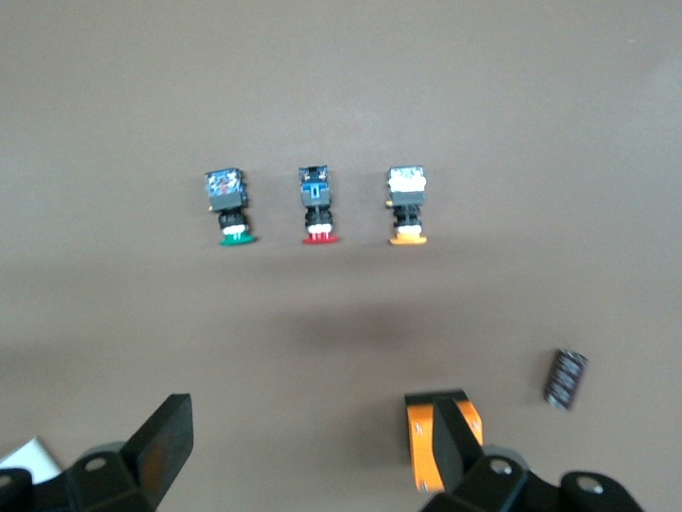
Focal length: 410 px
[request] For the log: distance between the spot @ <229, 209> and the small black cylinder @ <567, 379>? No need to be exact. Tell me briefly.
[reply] Around 41 centimetres.
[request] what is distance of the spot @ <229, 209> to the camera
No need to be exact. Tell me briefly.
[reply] I'd say 43 centimetres.
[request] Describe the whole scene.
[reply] Three small blue and black parts with green, red and yellow ends are lined up on a plain grey-beige surface. Nearer the camera are a dark piece with pale markings, an orange and black object and part of something white. Black gripper fingers reach in from the bottom edge.
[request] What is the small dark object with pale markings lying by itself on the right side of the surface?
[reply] It looks like a small battery or capacitor
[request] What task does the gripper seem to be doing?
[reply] Probably picking up or sorting small objects
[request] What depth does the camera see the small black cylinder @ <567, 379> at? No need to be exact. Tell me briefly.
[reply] 46 centimetres or so.
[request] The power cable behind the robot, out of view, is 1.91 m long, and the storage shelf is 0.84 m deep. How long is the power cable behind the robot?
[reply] 1.91 m
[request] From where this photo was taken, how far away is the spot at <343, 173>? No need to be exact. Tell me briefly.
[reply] About 45 centimetres.
